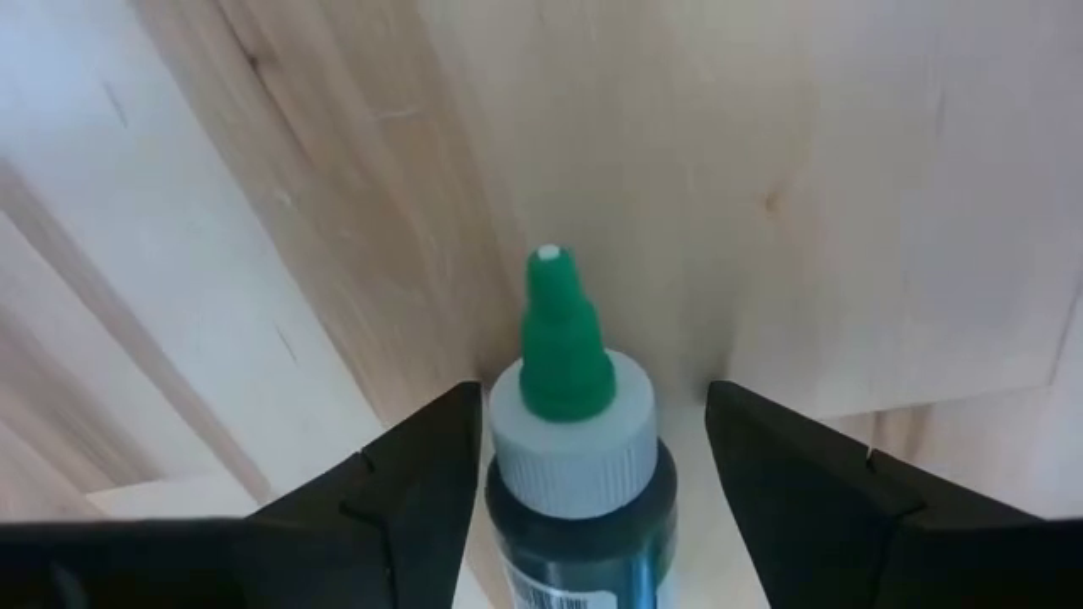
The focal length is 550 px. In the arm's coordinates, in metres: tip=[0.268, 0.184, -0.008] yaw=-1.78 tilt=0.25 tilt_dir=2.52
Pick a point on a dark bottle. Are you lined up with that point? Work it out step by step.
Dark bottle: at (576, 493)
Spot straight below the gripper: (596, 401)
Gap right in the image ≈ -0.002 m
Gap up in the image ≈ 0.005 m (as if seen from straight overhead; perspective puts the point's pixel below the landing spot)
Image right, in the arm's axes = (cos(yaw), sin(yaw)) = (cos(-1.78), sin(-1.78)) = (-0.208, -0.978)
Image up, in the arm's axes = (-sin(yaw), cos(yaw)) = (0.978, -0.208)
Move = gap right × image right + gap up × image up = -0.002 × (-0.208, -0.978) + 0.005 × (0.978, -0.208) = (0.005, 0.001) m
Goal = tip + move = (0.268, 0.184) + (0.005, 0.001) = (0.273, 0.185) m
Length of the move = √(0.005² + 0.001²) = 0.005 m
Lined up (within 0.02 m)? 0.005 < 0.02, so yes
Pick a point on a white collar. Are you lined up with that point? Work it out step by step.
White collar: at (508, 432)
Spot straight below the gripper: (596, 401)
Gap right in the image ≈ -0.014 m
Gap up in the image ≈ 0.011 m (as if seen from straight overhead; perspective puts the point's pixel below the landing spot)
Image right, in the arm's axes = (cos(yaw), sin(yaw)) = (cos(-1.78), sin(-1.78)) = (-0.208, -0.978)
Image up, in the arm's axes = (-sin(yaw), cos(yaw)) = (0.978, -0.208)
Move = gap right × image right + gap up × image up = -0.014 × (-0.208, -0.978) + 0.011 × (0.978, -0.208) = (0.014, 0.011) m
Goal = tip + move = (0.268, 0.184) + (0.014, 0.011) = (0.282, 0.195) m
Length of the move = √(0.014² + 0.011²) = 0.018 m
Lined up (within 0.02 m)? 0.018 < 0.02, so yes
